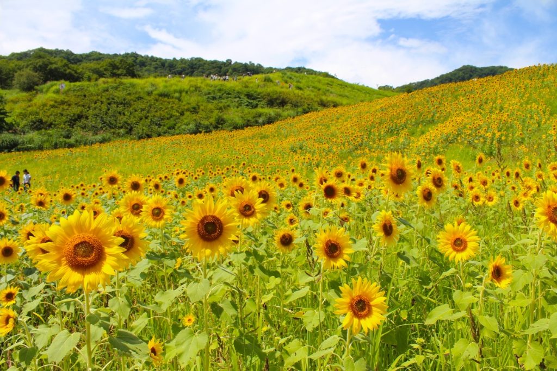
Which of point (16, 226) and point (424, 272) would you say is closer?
point (424, 272)

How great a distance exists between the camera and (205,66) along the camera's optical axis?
240 ft

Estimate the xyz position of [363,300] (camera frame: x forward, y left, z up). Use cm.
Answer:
(149, -37, -50)

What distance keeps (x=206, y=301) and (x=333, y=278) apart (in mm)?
1054

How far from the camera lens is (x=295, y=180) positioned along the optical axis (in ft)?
16.4

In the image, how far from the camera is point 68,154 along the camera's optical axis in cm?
1912

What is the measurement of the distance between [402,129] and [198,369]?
565 inches

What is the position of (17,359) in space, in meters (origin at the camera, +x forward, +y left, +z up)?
(1.65, 1.25, -0.84)

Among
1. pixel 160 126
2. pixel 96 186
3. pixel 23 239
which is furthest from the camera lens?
pixel 160 126

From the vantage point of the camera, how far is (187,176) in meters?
7.83

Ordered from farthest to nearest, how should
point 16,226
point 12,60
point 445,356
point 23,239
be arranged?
point 12,60 → point 16,226 → point 23,239 → point 445,356

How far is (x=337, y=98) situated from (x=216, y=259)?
125 feet

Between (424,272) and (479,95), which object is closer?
(424,272)

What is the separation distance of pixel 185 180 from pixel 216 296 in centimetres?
457

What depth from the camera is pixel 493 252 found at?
3.29 m

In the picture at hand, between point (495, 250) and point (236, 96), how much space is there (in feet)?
111

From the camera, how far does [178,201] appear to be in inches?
217

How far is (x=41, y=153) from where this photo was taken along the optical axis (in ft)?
65.0

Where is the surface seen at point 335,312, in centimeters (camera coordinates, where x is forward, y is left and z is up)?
(144, -24, -53)

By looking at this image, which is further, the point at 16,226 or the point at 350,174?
the point at 350,174

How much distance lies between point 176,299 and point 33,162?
63.1ft

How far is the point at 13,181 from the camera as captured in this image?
39.0 feet

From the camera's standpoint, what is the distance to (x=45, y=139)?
923 inches
